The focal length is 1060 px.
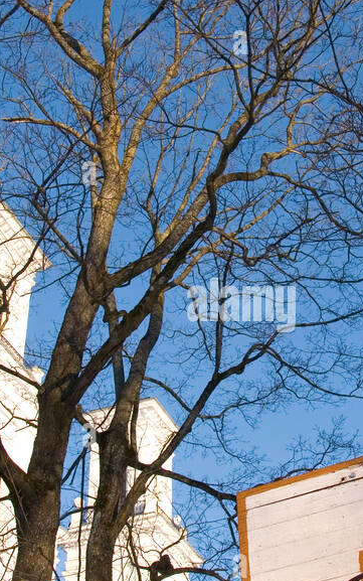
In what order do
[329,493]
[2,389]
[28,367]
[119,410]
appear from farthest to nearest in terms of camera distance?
[2,389], [28,367], [119,410], [329,493]

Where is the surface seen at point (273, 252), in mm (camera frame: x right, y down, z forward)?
(1145, -473, 13304)

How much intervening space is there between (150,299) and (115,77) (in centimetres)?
432

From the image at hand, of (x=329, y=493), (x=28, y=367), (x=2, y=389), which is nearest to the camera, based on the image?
(x=329, y=493)

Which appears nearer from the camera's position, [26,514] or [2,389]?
[26,514]

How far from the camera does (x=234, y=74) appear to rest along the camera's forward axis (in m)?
11.7

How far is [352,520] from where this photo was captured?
10.1 metres

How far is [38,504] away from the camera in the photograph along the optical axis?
450 inches

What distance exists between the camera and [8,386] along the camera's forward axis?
29.8 metres

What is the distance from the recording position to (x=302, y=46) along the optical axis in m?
12.1

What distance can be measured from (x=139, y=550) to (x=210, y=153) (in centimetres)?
537

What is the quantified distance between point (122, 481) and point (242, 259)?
314 cm

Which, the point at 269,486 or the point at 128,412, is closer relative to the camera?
the point at 269,486

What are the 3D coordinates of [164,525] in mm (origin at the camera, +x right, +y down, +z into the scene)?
(-584, 7974, 35905)

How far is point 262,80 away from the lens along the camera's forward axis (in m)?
11.3

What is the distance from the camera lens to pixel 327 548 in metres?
10.0

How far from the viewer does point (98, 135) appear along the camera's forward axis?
46.7 ft

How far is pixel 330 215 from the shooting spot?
11.3 meters

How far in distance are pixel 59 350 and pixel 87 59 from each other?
454 centimetres

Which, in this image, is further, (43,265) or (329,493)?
(43,265)

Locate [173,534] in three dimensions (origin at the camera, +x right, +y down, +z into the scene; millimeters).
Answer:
(-280, 8367, 36241)

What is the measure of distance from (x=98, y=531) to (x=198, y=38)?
6168mm

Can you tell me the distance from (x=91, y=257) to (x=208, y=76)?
3.50 metres
